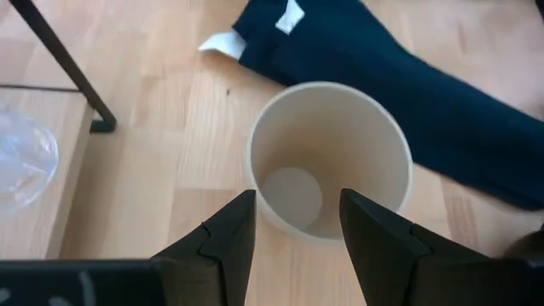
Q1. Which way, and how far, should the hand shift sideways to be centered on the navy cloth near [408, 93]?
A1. For the navy cloth near [408, 93]: 11.0 centimetres to the right.

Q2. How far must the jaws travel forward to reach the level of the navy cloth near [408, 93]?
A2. Around 15.4 centimetres forward.

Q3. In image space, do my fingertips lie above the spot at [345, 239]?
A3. Yes.

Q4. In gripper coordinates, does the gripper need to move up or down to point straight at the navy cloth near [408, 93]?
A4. For pointing at the navy cloth near [408, 93], the required vertical shift in the tool frame is up.

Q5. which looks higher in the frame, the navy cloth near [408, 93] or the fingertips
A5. The navy cloth near [408, 93] is higher in the frame.

